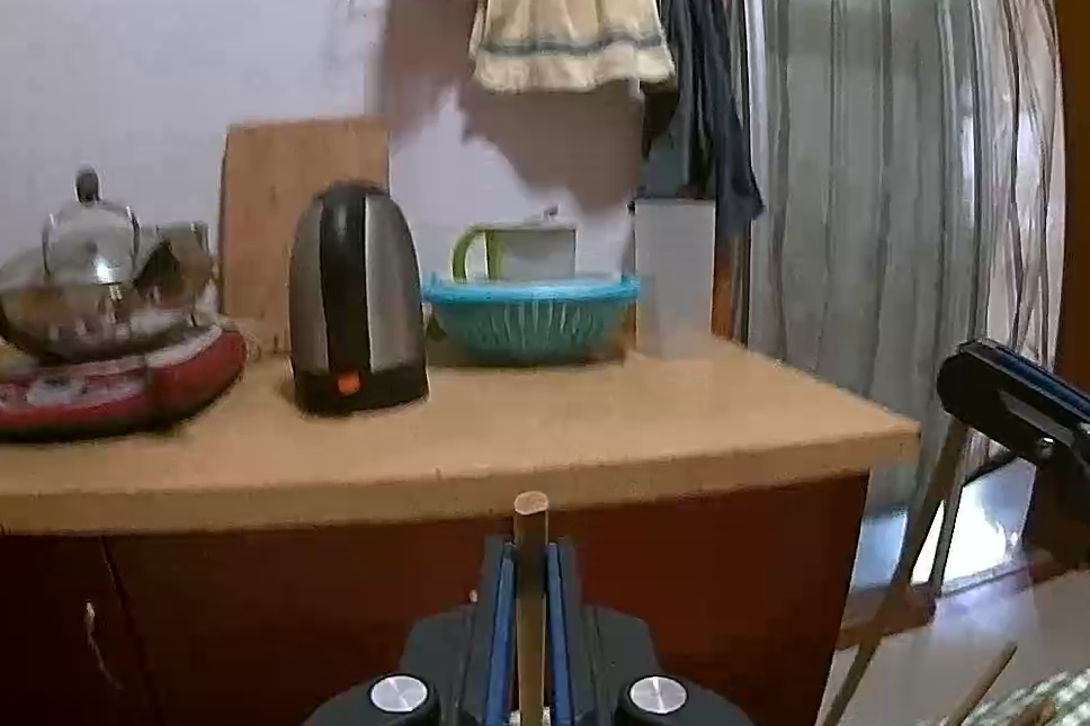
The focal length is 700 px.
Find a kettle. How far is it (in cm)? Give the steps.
Location: (353, 269)
Edges: (343, 181), (364, 408)
Apparent span = √((364 − 343)² + (408 − 181)²) = 228 px
Physical span ≈ 22.6 cm
Distance = focal length × physical span ÷ apparent span = 700 × 22.6 ÷ 228 = 69.4 cm
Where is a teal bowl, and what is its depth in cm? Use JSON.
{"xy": [497, 320], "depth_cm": 83.6}
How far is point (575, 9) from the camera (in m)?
0.93
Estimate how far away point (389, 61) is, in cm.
98.2
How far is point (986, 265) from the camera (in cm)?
140.3
